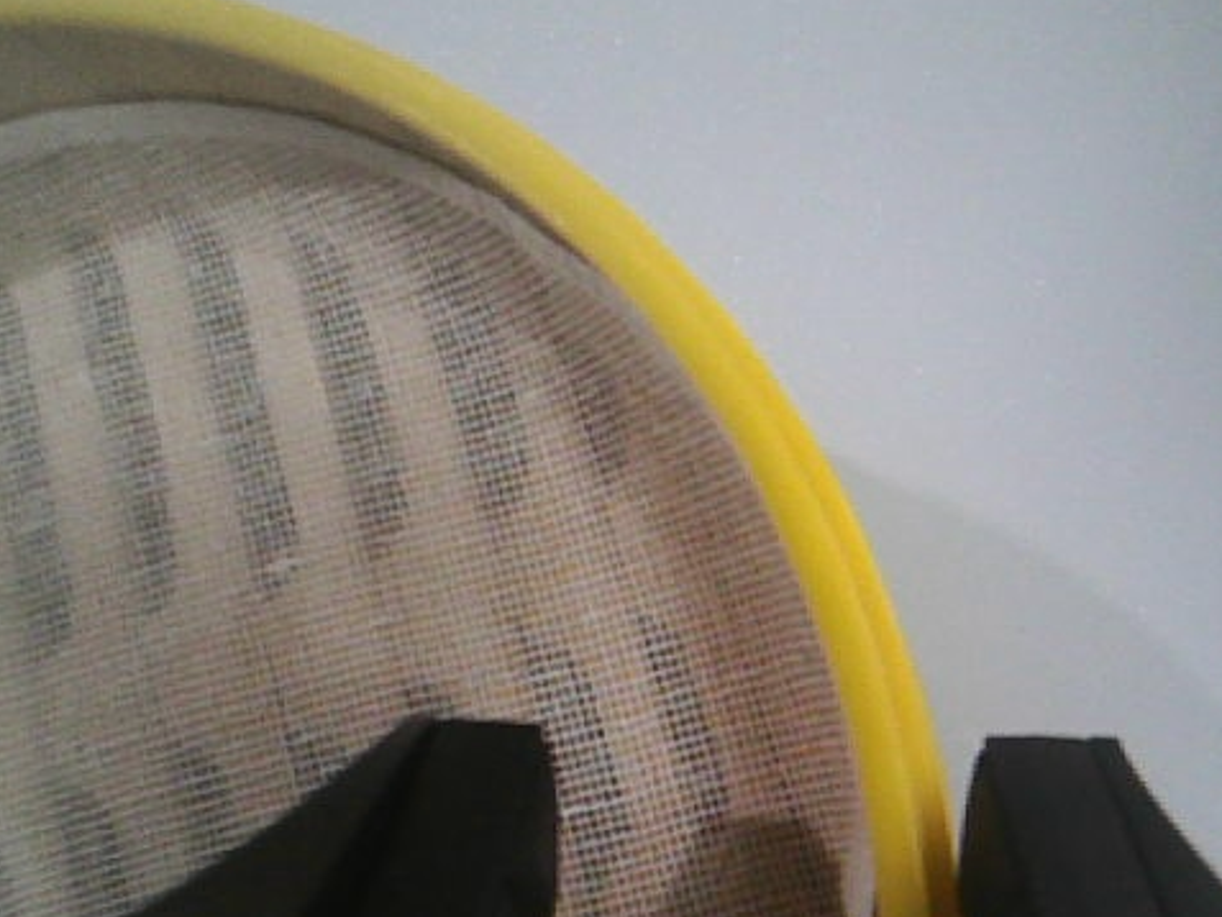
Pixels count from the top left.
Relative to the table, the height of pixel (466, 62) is 0 millimeters.
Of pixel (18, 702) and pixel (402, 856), pixel (18, 702) is lower.
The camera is 249 millimeters above the table.
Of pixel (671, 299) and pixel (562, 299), pixel (671, 299) is higher.
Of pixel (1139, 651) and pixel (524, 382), pixel (1139, 651) is lower.
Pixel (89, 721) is 96 millimeters above the table.
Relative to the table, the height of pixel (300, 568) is 99 millimeters.
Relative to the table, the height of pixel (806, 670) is 110 millimeters.
